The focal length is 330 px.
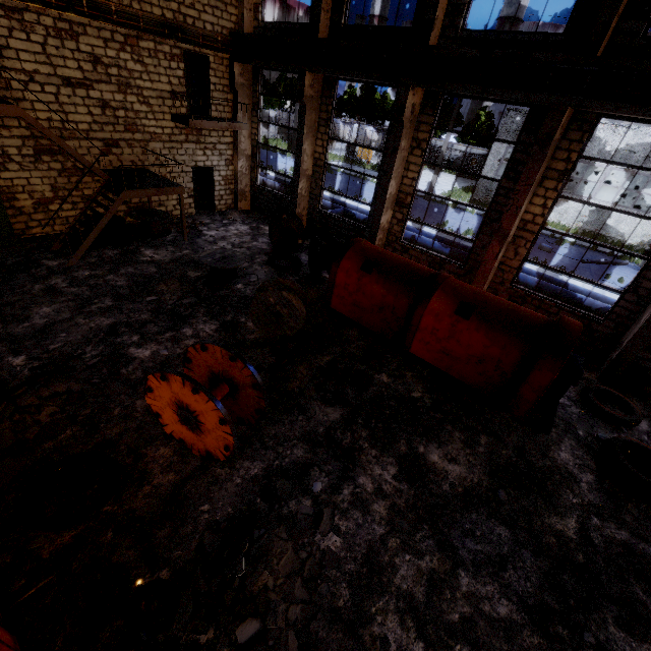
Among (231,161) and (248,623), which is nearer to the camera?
(248,623)

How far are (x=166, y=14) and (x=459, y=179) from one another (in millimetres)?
41386

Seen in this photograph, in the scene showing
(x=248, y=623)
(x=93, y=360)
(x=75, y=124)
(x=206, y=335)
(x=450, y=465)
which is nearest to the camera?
(x=248, y=623)

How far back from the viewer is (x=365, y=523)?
5.47 m

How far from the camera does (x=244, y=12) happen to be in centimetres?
1371

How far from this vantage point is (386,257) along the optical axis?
974 cm

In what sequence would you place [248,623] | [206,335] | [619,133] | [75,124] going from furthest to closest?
[619,133] > [75,124] > [206,335] > [248,623]

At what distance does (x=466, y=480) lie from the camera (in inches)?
259

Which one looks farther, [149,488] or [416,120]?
[416,120]

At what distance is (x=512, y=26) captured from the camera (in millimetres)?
75750

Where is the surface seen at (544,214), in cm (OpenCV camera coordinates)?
(678, -345, 1007)

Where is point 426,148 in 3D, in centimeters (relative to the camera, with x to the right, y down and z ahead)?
(360, -631, 1156)

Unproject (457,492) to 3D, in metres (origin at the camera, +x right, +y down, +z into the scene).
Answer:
(2.58, 3.28, 6.39)

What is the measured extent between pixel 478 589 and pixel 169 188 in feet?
46.5

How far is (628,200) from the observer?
38500 mm

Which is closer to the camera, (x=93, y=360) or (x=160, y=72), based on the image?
(x=93, y=360)

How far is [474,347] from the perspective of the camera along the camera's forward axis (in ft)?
26.9

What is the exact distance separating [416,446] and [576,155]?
9205 mm

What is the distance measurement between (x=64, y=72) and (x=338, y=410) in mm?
14037

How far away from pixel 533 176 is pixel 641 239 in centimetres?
2556

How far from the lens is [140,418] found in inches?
256

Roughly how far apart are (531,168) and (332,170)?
2758 centimetres

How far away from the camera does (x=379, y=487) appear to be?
20.3 feet
